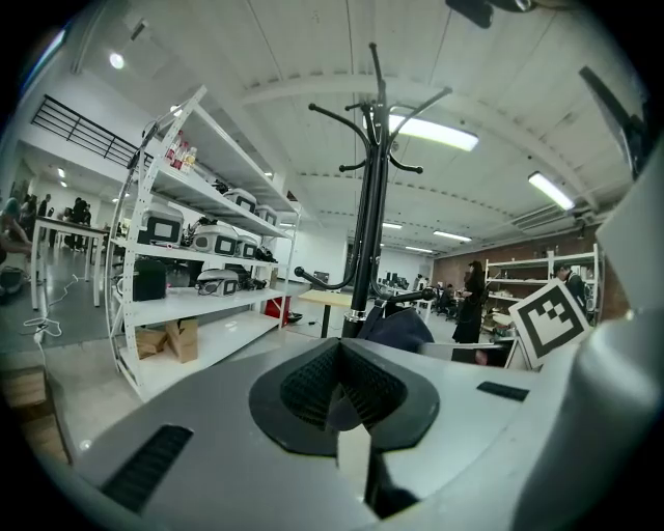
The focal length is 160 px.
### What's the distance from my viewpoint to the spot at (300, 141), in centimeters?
203.6 cm

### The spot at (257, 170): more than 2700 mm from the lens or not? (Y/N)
N

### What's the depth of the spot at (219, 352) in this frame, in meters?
1.118 m

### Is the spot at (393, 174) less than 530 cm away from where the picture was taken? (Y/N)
Y

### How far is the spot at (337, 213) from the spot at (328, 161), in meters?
2.422 m

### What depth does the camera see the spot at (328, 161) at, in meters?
2.471 m

